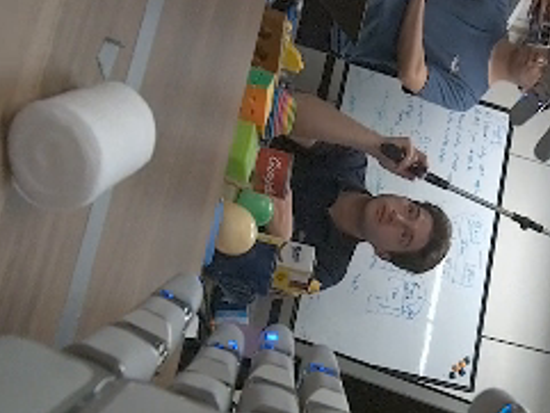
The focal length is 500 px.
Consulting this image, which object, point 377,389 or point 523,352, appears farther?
point 523,352

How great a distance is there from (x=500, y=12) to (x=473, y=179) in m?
0.663

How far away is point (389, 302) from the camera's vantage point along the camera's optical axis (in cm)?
208.2

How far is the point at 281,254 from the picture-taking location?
0.924 metres

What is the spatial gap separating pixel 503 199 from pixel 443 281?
0.571 metres

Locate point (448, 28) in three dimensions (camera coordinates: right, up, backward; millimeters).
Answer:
(658, 607, -1912)

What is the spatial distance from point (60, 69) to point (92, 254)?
0.087 meters

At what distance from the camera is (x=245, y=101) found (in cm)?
74.7

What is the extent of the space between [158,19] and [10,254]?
15.1 cm

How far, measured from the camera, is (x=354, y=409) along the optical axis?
712 mm

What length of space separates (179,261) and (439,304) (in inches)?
73.24

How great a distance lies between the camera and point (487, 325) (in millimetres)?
2145

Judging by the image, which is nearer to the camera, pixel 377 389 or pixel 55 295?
pixel 55 295

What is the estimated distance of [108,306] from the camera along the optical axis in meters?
0.299

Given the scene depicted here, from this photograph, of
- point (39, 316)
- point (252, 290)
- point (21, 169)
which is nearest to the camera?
point (21, 169)

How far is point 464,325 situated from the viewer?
2052 millimetres

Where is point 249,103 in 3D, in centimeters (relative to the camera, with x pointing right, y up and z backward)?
(-2.6, 12.6, -74.7)

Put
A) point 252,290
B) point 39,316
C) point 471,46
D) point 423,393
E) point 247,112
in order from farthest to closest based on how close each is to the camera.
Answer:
point 471,46, point 252,290, point 247,112, point 423,393, point 39,316

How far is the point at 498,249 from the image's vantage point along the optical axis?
223.2 cm

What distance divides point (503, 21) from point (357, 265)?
1058 mm

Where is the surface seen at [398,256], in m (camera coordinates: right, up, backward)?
(0.348, -0.129, -1.372)

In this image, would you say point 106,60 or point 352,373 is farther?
point 352,373

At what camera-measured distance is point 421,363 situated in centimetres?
199.8
